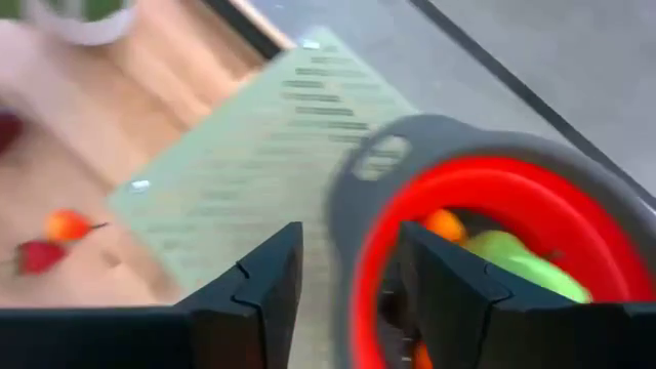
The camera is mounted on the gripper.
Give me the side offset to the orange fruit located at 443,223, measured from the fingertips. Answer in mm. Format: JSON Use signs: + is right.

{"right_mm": 67}

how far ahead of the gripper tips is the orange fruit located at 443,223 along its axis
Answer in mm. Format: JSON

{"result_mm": 102}

